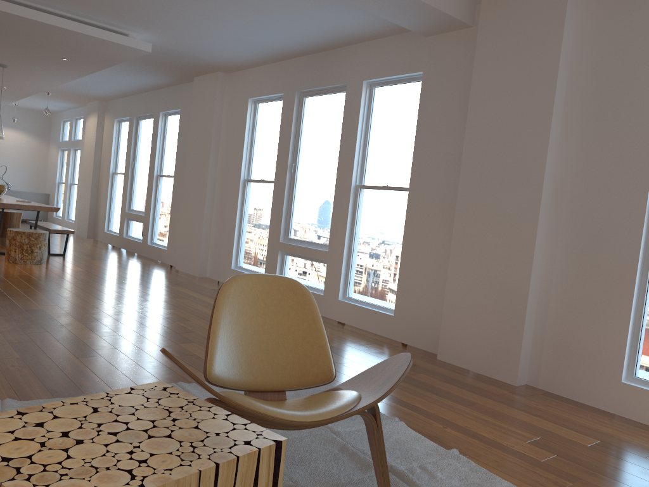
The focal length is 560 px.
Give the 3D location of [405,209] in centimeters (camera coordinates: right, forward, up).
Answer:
(72, 500, 30)

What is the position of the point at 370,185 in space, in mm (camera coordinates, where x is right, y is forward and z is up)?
(442, 5410, 558)

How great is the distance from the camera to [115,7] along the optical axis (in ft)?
17.0

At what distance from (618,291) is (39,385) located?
3385 millimetres

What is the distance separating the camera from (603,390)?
140 inches

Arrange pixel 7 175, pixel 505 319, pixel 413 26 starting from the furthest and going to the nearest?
pixel 7 175, pixel 413 26, pixel 505 319

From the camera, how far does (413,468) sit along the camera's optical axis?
7.77ft

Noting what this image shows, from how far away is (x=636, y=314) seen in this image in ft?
11.4

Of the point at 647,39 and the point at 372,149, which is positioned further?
the point at 372,149

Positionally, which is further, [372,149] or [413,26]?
[372,149]

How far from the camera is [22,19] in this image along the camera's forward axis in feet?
17.3

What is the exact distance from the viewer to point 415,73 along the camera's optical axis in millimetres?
4919

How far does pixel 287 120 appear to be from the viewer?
631cm

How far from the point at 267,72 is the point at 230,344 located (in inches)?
197

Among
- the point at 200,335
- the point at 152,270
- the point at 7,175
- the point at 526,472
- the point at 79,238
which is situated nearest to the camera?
the point at 526,472

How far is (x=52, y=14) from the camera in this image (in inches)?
217

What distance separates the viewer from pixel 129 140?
32.6 feet

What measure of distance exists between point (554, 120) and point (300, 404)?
109 inches

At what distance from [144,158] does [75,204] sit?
3.76m

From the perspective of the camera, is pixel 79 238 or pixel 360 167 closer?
pixel 360 167

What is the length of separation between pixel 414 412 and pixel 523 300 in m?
1.27

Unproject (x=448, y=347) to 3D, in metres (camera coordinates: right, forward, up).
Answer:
(0.95, 4.32, -0.80)

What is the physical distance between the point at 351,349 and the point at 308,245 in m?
1.85
